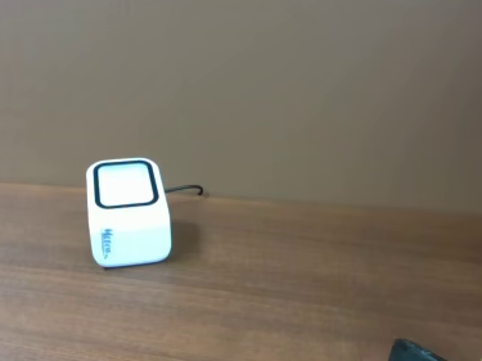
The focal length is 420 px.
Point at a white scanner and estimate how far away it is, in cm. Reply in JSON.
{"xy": [130, 225], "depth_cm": 45.5}
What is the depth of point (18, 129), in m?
0.666
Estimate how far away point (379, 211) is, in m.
0.585
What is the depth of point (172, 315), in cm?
39.4
